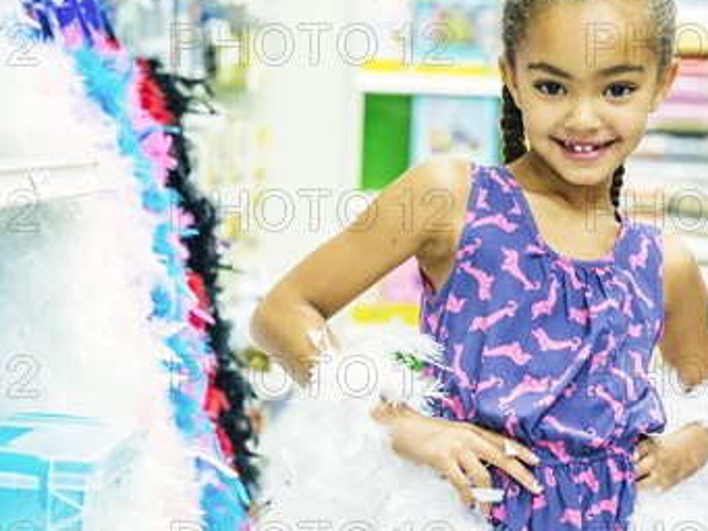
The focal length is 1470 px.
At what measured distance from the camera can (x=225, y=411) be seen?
2.59m

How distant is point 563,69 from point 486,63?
354 cm

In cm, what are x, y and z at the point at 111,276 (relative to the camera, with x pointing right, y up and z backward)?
(-34, -2, -204)

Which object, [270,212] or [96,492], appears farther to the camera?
[270,212]

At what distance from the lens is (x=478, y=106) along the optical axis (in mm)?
5292

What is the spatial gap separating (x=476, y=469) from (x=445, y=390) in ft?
0.44

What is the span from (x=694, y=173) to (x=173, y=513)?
3481mm

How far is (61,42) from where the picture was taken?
2.18m

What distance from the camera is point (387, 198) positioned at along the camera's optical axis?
5.85 feet

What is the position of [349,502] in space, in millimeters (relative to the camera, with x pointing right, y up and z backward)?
(-5, -300, -1855)

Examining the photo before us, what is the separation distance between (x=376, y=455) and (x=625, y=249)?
41 cm

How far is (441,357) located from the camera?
179 cm

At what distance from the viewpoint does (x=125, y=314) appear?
6.74 feet

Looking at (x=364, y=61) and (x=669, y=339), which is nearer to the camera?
(x=669, y=339)

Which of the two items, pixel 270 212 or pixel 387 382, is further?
pixel 270 212

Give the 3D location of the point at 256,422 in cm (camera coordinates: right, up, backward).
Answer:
(-25, -39, -370)

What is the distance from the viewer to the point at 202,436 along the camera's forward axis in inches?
90.4

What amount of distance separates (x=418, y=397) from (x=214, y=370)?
2.79ft

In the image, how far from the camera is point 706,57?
5324 millimetres

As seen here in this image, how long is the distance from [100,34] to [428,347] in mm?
945

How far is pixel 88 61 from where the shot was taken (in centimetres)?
218
